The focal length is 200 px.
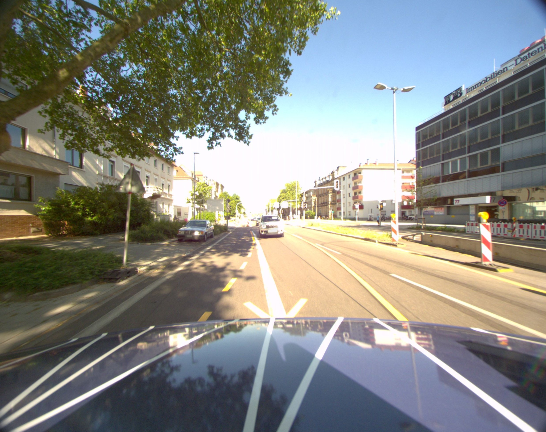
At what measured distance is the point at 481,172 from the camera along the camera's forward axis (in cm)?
2554

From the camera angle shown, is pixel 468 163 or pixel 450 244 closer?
pixel 450 244

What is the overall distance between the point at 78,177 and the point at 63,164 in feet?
9.52

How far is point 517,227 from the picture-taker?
13630mm

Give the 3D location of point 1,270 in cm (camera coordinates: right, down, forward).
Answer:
(-607, 123, 449)

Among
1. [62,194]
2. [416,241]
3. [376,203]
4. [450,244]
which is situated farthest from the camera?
[376,203]

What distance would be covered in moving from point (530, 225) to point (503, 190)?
14.7 metres

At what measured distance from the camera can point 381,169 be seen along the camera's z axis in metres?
54.9

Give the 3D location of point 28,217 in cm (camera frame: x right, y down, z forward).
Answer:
(-1574, 13, 1294)

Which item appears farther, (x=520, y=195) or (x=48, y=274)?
(x=520, y=195)

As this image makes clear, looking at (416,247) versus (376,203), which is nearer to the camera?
(416,247)

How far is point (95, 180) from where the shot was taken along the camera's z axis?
19321 millimetres

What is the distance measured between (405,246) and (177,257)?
34.6 ft

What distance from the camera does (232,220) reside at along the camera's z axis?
56.8m

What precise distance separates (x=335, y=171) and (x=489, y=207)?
153 ft

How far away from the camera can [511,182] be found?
22.3 metres

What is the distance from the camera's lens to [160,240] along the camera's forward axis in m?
12.5

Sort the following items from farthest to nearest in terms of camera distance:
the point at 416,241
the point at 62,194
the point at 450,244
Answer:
the point at 62,194, the point at 416,241, the point at 450,244

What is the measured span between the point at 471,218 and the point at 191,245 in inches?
1374

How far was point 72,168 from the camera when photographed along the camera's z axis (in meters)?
16.9

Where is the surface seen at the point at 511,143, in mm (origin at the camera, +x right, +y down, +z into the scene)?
(26516, -7990, 22324)

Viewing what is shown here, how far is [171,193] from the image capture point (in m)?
37.6

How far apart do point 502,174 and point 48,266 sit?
37.1 m
